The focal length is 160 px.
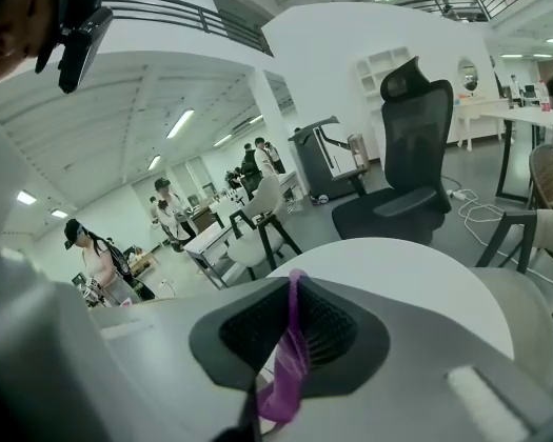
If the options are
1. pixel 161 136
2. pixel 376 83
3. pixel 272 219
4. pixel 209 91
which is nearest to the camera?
pixel 272 219

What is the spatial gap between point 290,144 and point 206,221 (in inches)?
101.95

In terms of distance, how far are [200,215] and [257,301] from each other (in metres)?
3.938

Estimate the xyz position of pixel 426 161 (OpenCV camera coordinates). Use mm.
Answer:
(700, -267, 523)

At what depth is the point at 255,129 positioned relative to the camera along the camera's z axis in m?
4.420

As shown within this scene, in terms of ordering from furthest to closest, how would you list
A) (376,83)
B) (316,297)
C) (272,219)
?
(376,83)
(272,219)
(316,297)

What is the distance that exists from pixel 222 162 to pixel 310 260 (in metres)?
5.461

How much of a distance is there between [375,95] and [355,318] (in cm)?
357.0

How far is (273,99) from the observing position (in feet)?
8.073

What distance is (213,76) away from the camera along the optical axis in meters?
2.318

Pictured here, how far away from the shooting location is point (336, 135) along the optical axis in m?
1.864

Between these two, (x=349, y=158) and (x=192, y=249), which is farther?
(x=349, y=158)

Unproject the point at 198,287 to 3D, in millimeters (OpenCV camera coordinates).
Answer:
(-1220, 1050, 2333)

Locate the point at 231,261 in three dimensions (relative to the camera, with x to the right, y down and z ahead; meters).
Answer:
(-0.520, 0.466, 1.802)

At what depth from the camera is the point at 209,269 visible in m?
1.808

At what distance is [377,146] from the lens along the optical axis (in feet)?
8.605

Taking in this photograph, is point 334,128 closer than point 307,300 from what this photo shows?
No

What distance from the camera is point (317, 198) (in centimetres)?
241.8

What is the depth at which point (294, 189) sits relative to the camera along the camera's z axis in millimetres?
3044

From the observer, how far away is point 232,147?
16.051ft

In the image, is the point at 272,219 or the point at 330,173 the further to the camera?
the point at 330,173

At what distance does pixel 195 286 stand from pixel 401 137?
3.051 metres

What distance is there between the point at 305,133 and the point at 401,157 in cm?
153.5
